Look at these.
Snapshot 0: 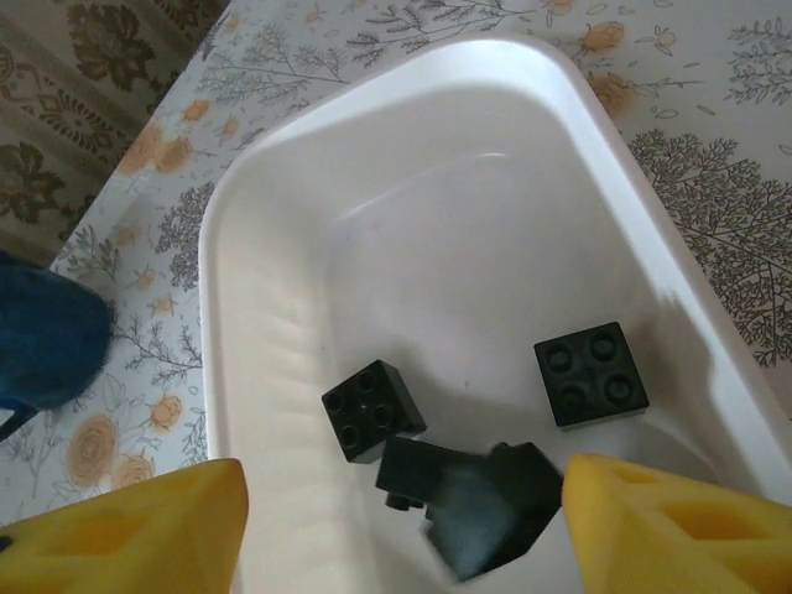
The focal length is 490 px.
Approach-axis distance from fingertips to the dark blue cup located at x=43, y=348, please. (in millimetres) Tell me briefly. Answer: 160 mm from the fingertips.
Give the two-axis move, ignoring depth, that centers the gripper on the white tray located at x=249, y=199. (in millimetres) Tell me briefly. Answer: Approximately 69 mm to the left and 18 mm up.
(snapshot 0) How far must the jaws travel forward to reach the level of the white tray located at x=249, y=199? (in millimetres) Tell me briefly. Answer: Estimated 150 mm.
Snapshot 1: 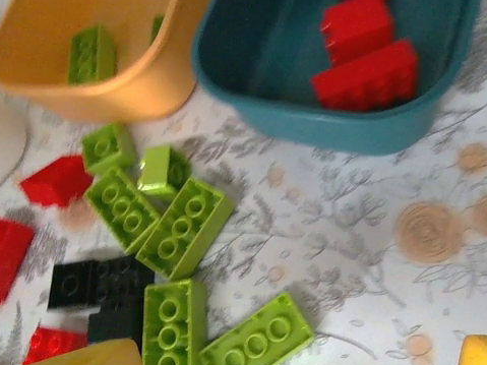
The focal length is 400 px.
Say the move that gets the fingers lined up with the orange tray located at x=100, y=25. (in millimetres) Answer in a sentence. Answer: The move is 170 mm to the left and 70 mm up.
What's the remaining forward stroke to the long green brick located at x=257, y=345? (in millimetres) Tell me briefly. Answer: 106 mm.
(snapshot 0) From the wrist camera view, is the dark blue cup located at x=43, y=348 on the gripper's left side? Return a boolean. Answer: True
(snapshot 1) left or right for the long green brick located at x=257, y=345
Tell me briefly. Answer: Should be left.
